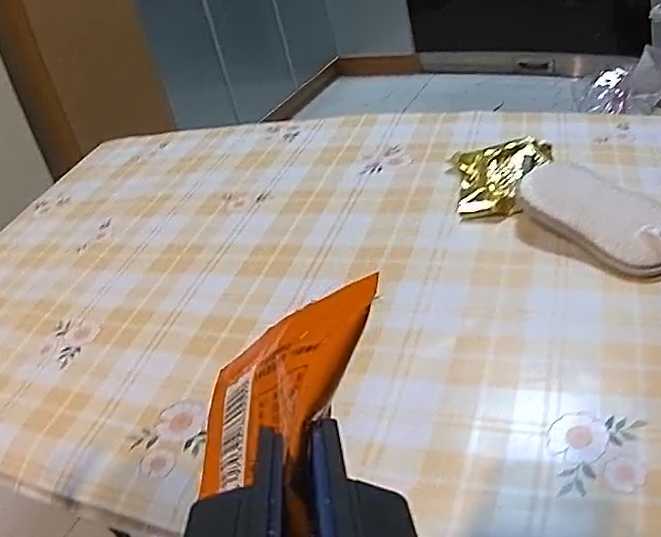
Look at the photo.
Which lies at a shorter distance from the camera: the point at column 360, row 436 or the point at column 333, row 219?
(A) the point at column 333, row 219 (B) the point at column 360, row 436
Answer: (B)
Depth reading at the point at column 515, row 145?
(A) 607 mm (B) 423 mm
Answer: (A)
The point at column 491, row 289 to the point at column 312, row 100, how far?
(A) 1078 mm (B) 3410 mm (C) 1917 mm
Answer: (C)
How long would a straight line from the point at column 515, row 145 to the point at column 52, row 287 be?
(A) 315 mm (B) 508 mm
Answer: (B)
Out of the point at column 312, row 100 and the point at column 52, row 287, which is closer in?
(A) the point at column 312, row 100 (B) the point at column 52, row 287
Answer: (B)
